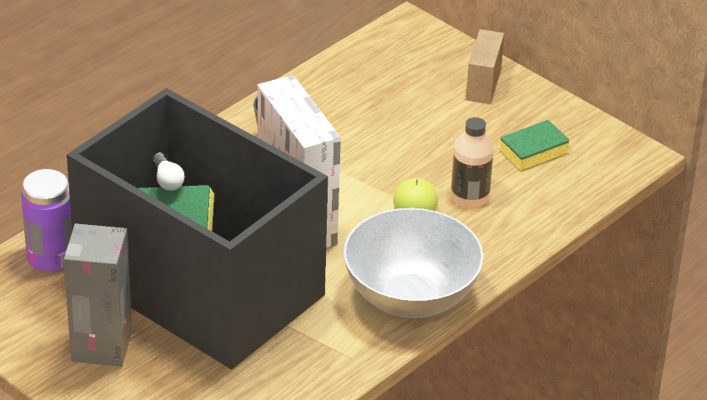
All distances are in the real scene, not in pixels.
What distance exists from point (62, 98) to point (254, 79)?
0.437 m

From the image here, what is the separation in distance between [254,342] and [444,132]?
57.0 centimetres

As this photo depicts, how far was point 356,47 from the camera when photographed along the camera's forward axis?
3645 mm

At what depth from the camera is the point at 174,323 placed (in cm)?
310.1

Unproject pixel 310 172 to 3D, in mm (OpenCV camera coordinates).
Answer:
(-59, -37, 3049)

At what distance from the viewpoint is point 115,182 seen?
302.1 cm

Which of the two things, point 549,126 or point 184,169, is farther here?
point 549,126

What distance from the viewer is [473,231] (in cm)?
330.3

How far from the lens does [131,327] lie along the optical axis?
3.111 metres

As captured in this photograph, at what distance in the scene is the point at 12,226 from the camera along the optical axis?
4677 mm

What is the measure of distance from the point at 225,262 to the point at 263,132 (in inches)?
14.34

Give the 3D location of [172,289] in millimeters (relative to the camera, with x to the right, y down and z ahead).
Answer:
(-248, 123, 3062)

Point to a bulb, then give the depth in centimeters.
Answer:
(168,173), 310.8 centimeters

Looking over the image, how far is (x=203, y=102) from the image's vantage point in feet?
16.463

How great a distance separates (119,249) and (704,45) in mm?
946

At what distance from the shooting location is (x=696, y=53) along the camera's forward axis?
3.329 metres

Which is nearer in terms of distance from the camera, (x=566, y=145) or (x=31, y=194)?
(x=31, y=194)

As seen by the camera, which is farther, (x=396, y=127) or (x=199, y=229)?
(x=396, y=127)

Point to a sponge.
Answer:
[534, 144]
